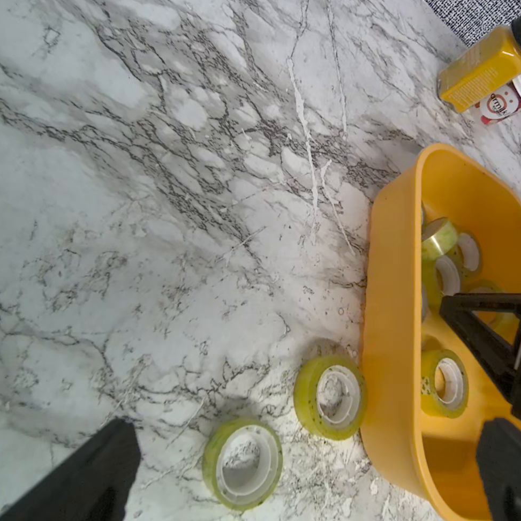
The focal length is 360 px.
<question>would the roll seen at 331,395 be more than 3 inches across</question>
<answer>nope</answer>
